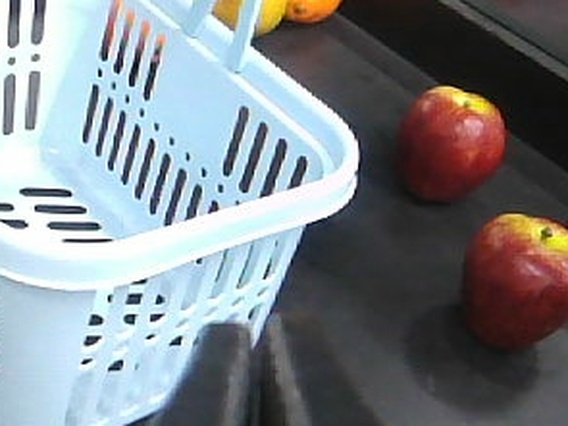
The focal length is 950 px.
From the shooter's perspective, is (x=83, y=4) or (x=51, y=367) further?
(x=83, y=4)

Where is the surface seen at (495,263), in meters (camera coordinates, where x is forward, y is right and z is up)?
(0.575, 0.126, -0.030)

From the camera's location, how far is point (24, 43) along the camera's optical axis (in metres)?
0.588

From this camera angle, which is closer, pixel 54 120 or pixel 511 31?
pixel 54 120

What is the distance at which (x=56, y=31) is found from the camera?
0.595 metres

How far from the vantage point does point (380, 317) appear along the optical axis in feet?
1.993

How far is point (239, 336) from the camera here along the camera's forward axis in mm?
111

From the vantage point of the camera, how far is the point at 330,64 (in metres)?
0.871

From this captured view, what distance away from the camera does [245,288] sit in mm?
458

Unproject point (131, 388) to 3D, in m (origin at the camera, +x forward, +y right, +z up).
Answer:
(0.454, -0.072, -0.082)

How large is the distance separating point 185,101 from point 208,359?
1.489ft

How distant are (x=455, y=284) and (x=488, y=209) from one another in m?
0.108

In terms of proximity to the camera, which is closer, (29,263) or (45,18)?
(29,263)

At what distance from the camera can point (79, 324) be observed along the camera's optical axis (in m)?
0.390

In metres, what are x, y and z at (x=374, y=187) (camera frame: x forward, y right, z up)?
(0.722, 0.069, 0.019)

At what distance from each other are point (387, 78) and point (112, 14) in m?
0.361

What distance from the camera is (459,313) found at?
630 millimetres

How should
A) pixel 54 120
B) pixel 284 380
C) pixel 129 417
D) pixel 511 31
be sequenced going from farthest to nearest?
1. pixel 511 31
2. pixel 54 120
3. pixel 129 417
4. pixel 284 380

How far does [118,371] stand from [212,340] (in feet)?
1.135

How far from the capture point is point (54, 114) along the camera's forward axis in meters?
0.630

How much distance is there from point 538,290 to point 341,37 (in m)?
0.427

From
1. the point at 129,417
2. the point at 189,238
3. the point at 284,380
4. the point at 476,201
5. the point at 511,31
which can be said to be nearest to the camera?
the point at 284,380

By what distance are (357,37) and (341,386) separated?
0.855m
